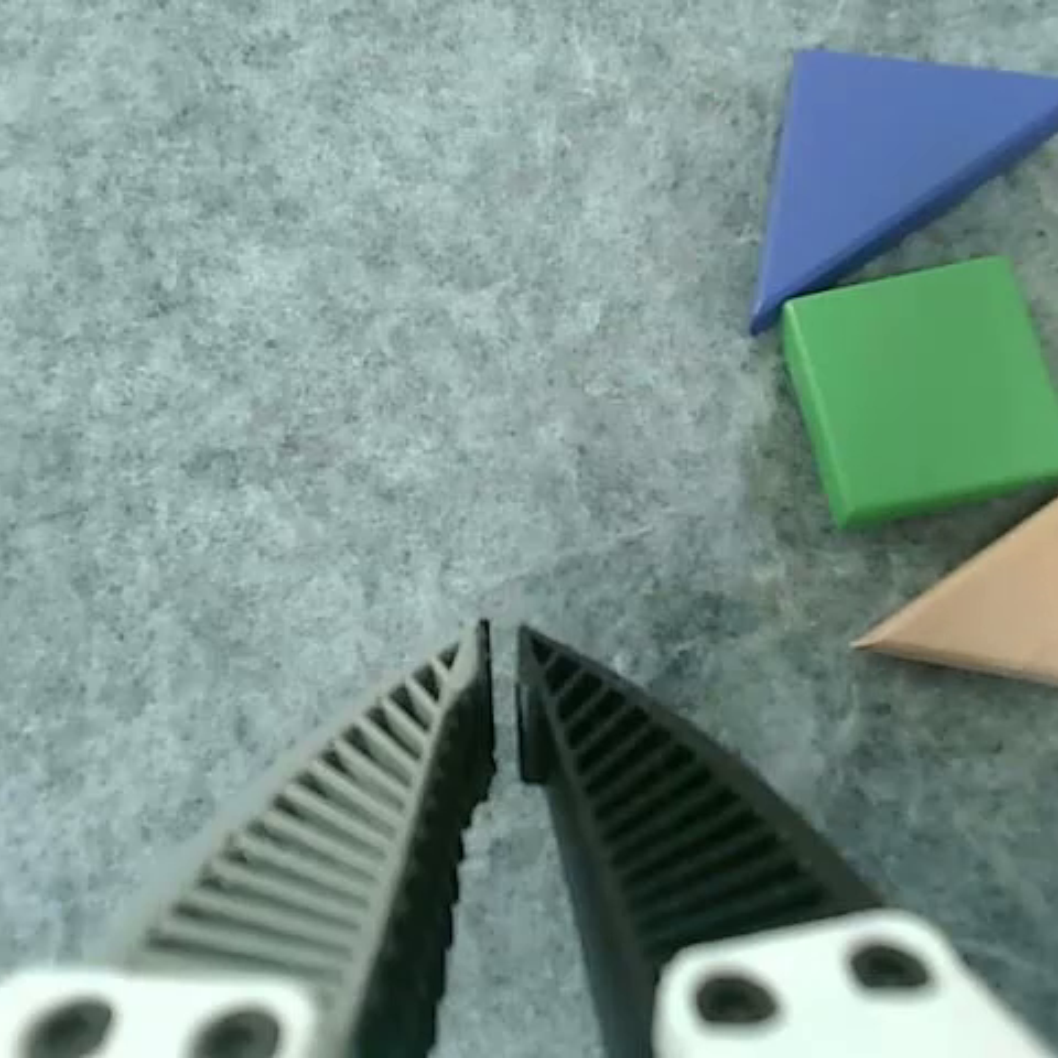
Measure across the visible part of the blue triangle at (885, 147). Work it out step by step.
Actual size ~ 3.3 cm
Endpoints: (820, 49), (934, 220)
Size in the image = sqrt((934 - 820)**2 + (220 - 49)**2) = 206 px
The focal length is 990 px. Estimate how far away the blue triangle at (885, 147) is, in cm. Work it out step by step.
Depth = focal length * actual size / size in the image = 990 * 3.3 / 206 = 15.9 cm
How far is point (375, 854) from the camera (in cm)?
9.0
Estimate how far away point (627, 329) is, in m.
0.161
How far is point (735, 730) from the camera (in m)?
0.147
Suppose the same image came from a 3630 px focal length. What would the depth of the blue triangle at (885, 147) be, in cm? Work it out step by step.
Depth = focal length * actual size / size in the image = 3630 * 3.3 / 206 = 58.2 cm
